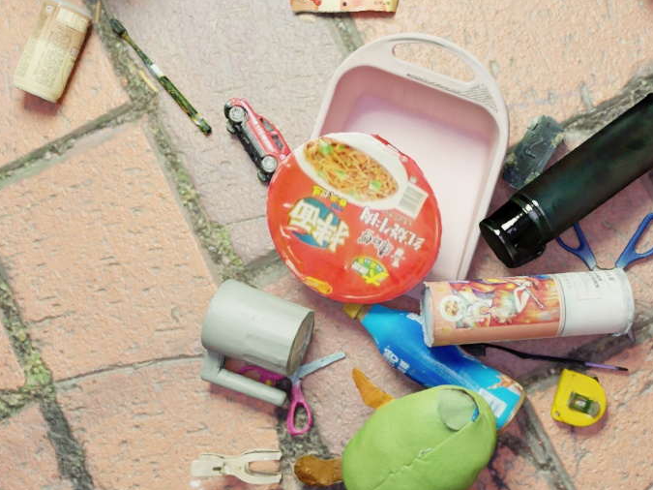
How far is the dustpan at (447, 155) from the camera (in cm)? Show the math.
Edges: (427, 34), (427, 280)
True span across the line of sight ≈ 26.7 cm
Span in pixels = 280 - 34 = 246 px
Focal length ≈ 890 px
Distance = focal length * true span / span in pixels = 890 * 26.7 / 246 = 96.6 cm
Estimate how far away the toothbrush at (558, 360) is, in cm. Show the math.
Edges: (464, 350), (625, 367)
True span across the line of sight ≈ 18.1 cm
Span in pixels = sqrt((625 - 464)^2 + (367 - 350)^2) = 162 px
Distance = focal length * true span / span in pixels = 890 * 18.1 / 162 = 99.4 cm
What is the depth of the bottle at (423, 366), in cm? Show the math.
Edges: (347, 304), (514, 417)
True span across the line of sight ≈ 22.4 cm
Span in pixels = sqrt((514 - 347)^2 + (417 - 304)^2) = 202 px
Distance = focal length * true span / span in pixels = 890 * 22.4 / 202 = 98.7 cm
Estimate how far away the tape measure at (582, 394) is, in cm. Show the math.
Edges: (588, 375), (573, 426)
True span across the line of sight ≈ 5.9 cm
Span in pixels = sqrt((588 - 573)^2 + (426 - 375)^2) = 53 px
Distance = focal length * true span / span in pixels = 890 * 5.9 / 53 = 99.1 cm
